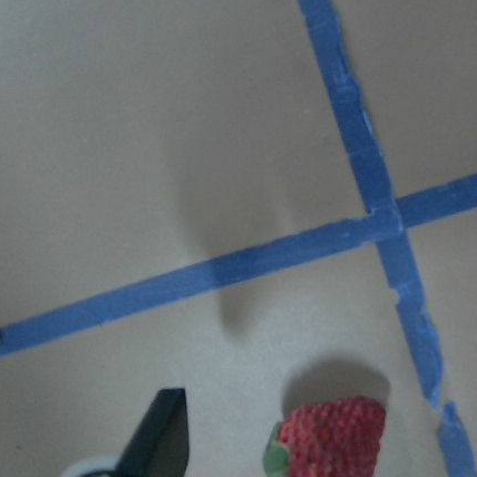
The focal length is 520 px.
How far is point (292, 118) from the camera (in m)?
0.15
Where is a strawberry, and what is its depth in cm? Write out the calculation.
Pixel: (327, 438)
Endpoints: (271, 436), (380, 436)
Size in pixels = 380 - 271 = 109 px
Physical size ~ 3.4 cm
Depth = focal length * physical size / size in pixels = 520 * 3.4 / 109 = 16.2 cm
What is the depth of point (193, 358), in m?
0.17
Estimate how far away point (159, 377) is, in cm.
17.5
